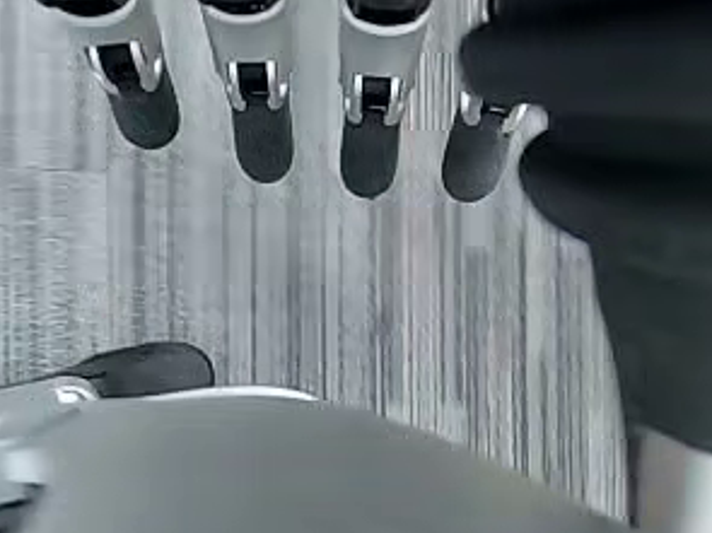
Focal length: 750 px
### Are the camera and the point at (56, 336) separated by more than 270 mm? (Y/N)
Y.

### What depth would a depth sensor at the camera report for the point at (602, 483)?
Around 696 mm.

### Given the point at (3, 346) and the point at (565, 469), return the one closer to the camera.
The point at (3, 346).

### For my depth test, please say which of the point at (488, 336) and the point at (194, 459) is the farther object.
I'd go with the point at (488, 336).

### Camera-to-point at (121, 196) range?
Somewhere near 614 mm.

